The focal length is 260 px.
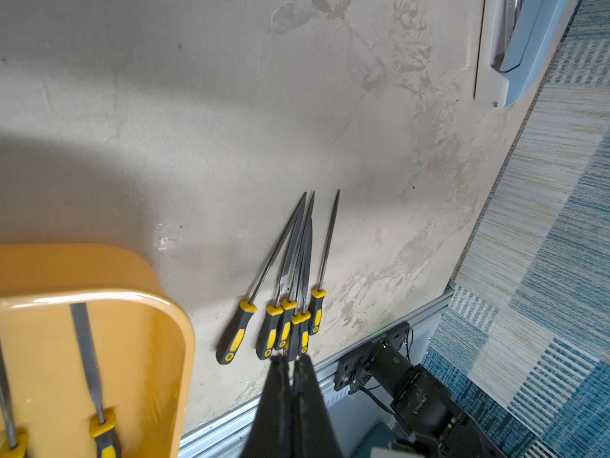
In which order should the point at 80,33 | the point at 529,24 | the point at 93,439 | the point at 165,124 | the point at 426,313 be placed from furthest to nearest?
the point at 426,313
the point at 529,24
the point at 93,439
the point at 165,124
the point at 80,33

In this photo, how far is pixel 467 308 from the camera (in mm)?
663

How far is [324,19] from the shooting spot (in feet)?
0.61

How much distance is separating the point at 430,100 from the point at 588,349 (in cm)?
57.6

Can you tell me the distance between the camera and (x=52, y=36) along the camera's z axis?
0.368 ft

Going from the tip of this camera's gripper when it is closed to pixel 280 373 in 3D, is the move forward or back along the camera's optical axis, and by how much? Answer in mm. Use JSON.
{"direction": "back", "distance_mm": 18}

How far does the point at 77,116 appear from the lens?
12.8 cm

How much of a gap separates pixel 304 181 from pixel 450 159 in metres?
0.28

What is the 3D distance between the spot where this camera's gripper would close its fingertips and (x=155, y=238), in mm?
134

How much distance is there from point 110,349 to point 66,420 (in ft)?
0.20

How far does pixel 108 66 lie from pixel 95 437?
0.24 meters

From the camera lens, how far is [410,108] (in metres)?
0.29

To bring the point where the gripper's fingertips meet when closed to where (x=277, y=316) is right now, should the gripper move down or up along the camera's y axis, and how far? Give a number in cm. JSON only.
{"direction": "down", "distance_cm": 3.8}

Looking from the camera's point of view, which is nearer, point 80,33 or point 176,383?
point 80,33

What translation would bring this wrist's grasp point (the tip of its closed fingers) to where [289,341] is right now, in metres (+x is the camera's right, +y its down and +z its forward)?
(-0.015, 0.073, 0.203)

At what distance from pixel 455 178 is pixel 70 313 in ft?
1.63

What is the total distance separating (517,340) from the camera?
1.953ft

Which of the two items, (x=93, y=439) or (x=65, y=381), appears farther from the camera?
(x=93, y=439)

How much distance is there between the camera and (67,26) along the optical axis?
0.11 m

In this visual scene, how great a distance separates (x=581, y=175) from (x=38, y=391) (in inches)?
31.58

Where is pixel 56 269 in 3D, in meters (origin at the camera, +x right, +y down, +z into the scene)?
(-0.114, 0.017, 0.113)

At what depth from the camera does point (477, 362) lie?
2.160ft

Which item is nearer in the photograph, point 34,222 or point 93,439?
point 34,222

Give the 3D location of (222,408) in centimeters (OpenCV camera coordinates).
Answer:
(-9.8, 19.6, 30.0)

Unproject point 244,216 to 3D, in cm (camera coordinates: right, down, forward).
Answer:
(-5.1, -1.0, 21.1)

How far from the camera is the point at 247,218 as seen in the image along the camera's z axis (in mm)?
213

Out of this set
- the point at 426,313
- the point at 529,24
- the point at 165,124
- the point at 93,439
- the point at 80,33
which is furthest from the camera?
the point at 426,313
